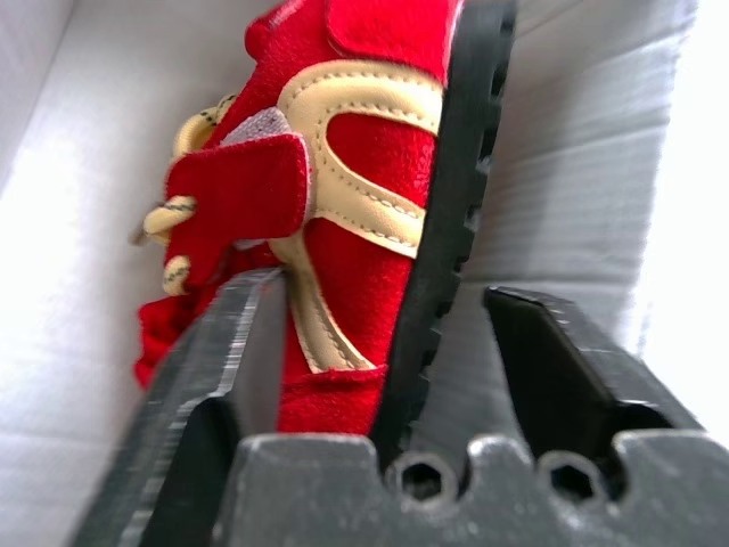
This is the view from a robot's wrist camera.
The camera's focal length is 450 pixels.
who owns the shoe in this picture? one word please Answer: unknown
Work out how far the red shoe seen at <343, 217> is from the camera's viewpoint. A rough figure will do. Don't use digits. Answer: ten centimetres
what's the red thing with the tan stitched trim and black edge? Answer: a red shoe
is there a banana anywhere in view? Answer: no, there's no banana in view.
